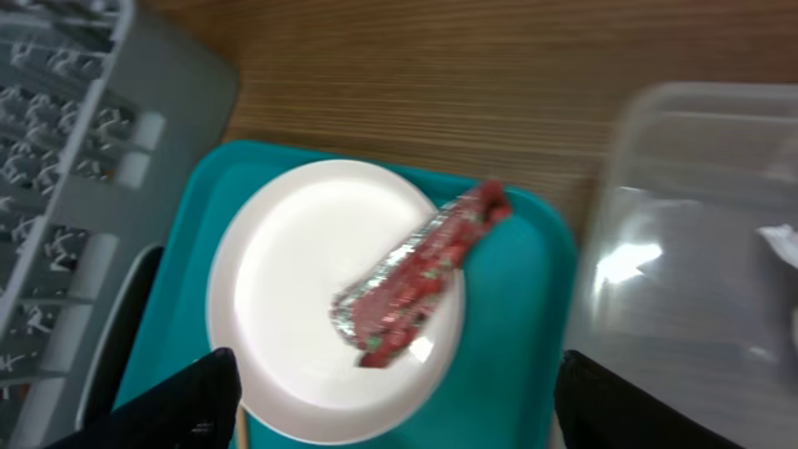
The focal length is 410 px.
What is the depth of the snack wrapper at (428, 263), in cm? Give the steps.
Physical size ≈ 13.1 cm
Endpoints: (349, 343), (501, 191)
Size in pixels = √((501 − 349)² + (343 − 191)²) = 215 px
Depth = focal length × physical size / size in pixels = 410 × 13.1 / 215 = 25.0 cm
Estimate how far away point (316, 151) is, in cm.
30.2
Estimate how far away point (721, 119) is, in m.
0.152
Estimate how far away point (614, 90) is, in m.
0.263
